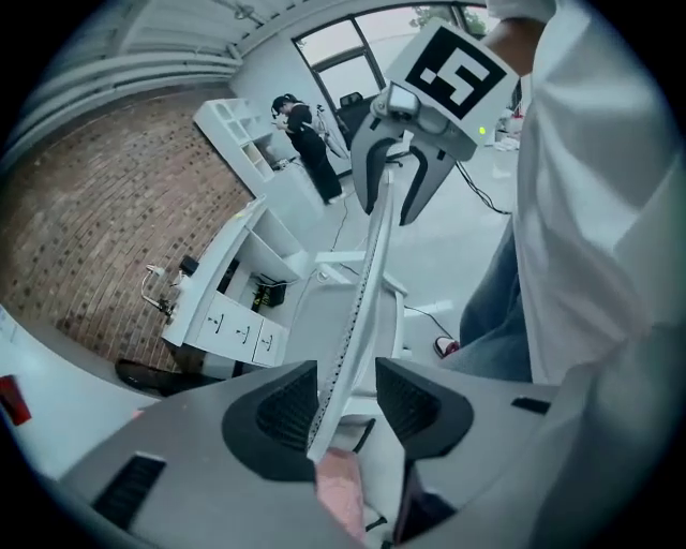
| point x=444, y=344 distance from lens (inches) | 29.1 |
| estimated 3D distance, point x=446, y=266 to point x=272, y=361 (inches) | 55.4 |
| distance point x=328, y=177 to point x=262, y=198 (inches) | 45.3 |
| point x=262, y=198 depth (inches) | 45.8 |
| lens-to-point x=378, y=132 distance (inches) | 4.9 |
